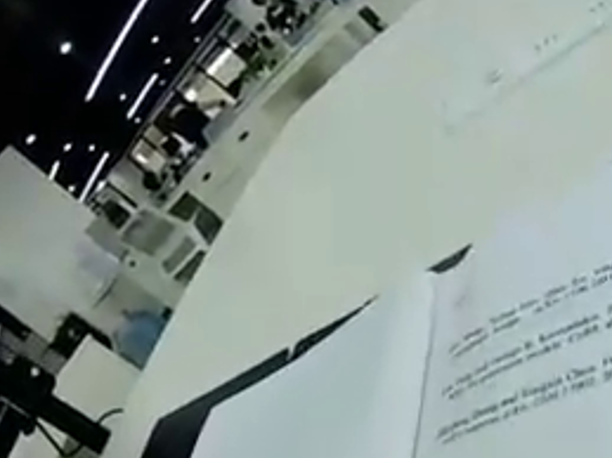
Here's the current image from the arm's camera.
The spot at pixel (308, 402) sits 225 millimetres from the camera.
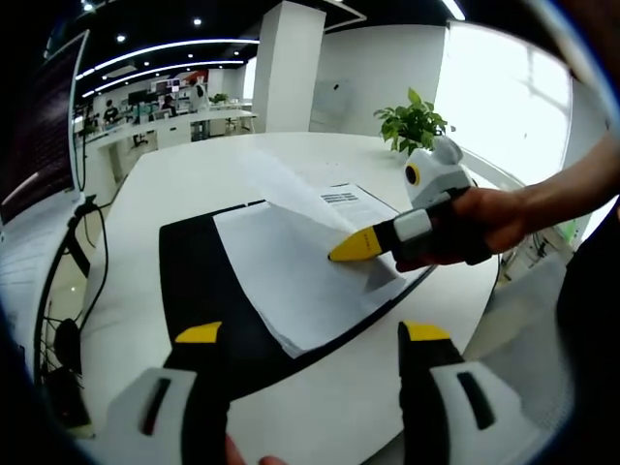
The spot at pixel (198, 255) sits 275 millimetres from the camera.
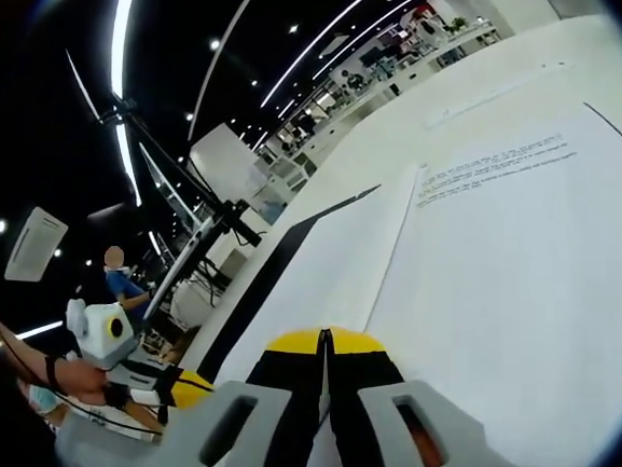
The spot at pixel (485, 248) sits 94 millimetres from the camera.
